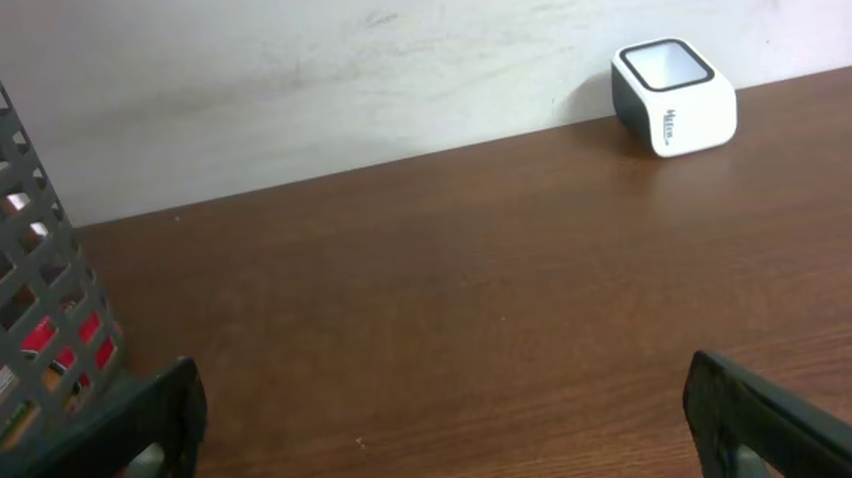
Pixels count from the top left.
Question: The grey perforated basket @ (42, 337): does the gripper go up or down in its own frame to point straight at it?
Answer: To aim directly at the grey perforated basket @ (42, 337), the end effector must shift, in its own frame, down.

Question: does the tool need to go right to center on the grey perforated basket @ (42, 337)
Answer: no

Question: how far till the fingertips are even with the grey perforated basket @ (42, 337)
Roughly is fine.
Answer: Counting only the direction the gripper points, the grey perforated basket @ (42, 337) is ahead of the jaw tips by 138 mm.

